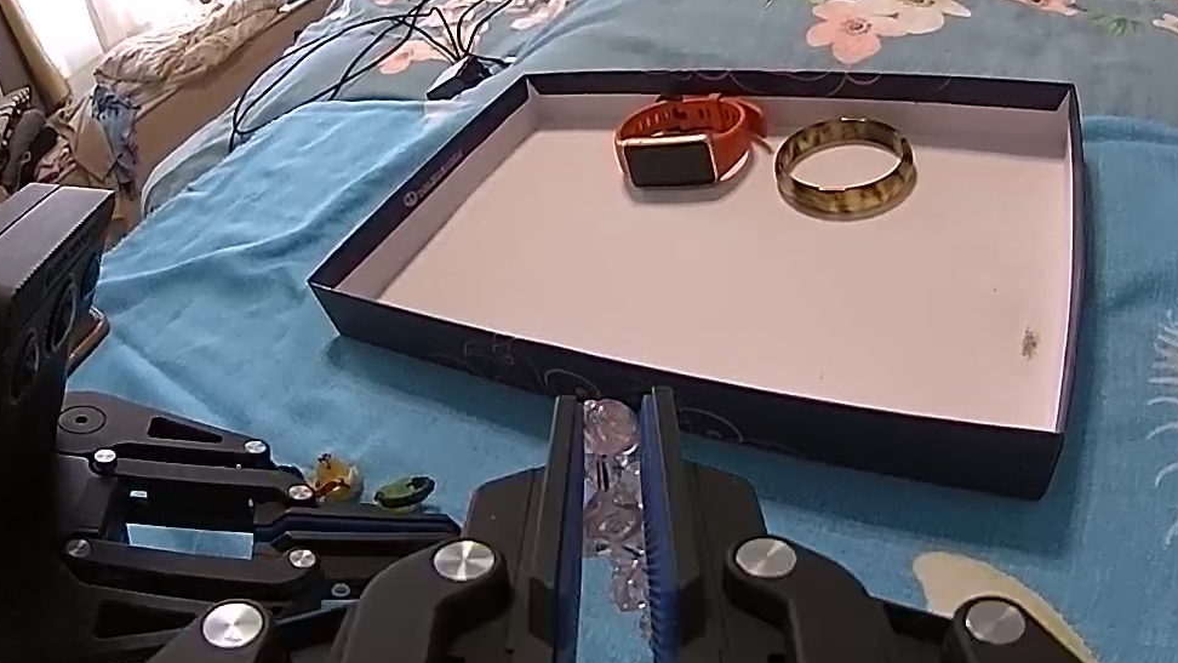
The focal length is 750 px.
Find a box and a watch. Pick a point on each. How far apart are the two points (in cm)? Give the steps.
Box: pixel (908, 339), depth ≈ 23.7 cm
Watch: pixel (679, 143), depth ≈ 32.9 cm
Difference in the image plane ≈ 10.3 cm
Depth difference = 32.9 − 23.7 = 9.2 cm
Total distance = √(difference in the image plane² + depth difference²) = √(10.3² + 9.2²) = 13.8 cm
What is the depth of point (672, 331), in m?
0.27
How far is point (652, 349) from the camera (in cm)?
26.9
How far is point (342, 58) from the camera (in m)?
0.95
